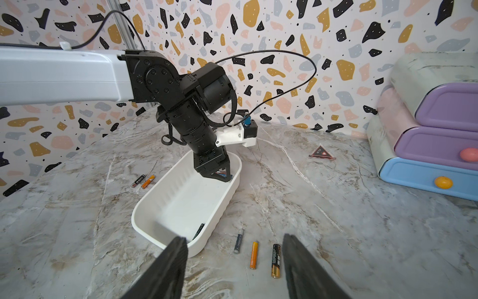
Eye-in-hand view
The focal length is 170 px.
how far do I still have to push forward to be even with the orange-and-silver battery @ (276, 247)
Use a full sentence.
Moving straight along its axis, the tool tip reaches the level of the orange-and-silver battery @ (276, 247) after 141 mm.
Operator check: the orange-and-silver battery @ (276, 247) left or right of TCP? Use a full sentence.
To line up with the orange-and-silver battery @ (276, 247), the gripper must shift right.
What up/down adjustment of the end effector, in its own frame, centers it on the orange-and-silver battery @ (276, 247)? Use a full sentence.
In the eye-in-hand camera, the up/down gap between the gripper's aim and the orange-and-silver battery @ (276, 247) is 206 mm down.
